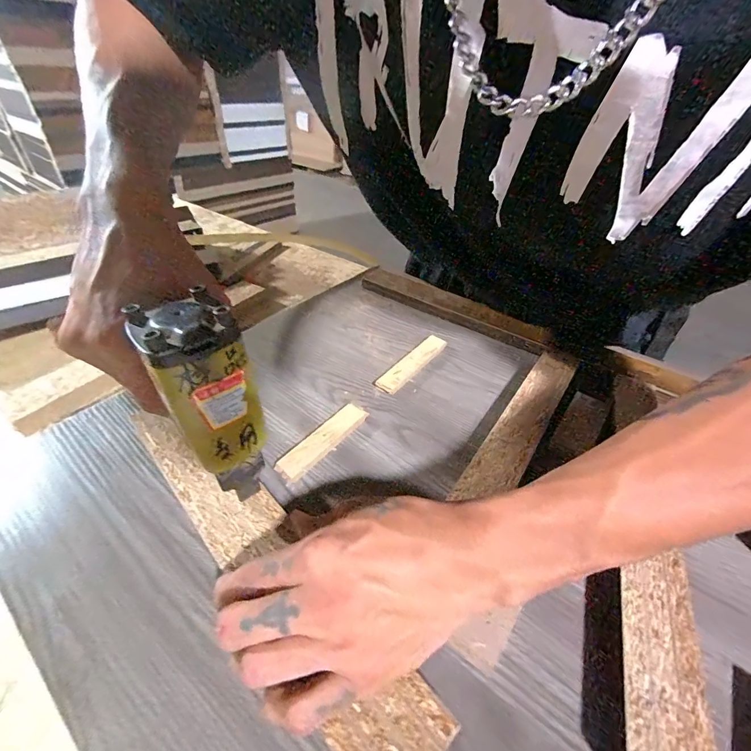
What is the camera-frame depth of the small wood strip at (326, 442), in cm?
32.5
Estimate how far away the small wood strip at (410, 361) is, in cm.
40.8
